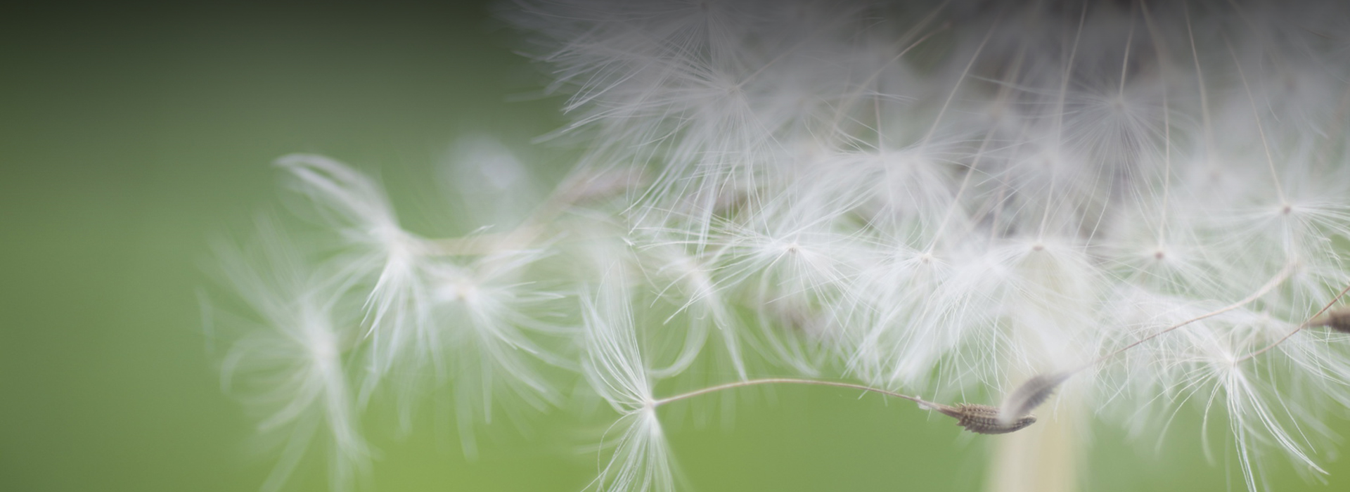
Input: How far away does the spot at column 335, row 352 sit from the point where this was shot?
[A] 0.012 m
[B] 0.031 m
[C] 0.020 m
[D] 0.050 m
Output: [B]
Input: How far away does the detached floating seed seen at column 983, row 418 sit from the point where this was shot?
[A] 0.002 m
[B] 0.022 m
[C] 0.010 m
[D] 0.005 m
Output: [B]
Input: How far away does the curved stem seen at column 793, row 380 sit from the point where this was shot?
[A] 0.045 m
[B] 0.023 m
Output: [B]
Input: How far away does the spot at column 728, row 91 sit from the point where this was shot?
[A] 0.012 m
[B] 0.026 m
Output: [B]
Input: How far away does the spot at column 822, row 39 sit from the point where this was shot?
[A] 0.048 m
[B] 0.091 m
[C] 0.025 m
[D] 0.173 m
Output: [C]
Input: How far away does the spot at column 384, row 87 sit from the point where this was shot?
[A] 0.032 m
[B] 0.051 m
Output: [A]
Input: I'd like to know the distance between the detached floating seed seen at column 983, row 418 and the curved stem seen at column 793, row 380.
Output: 0.006 m
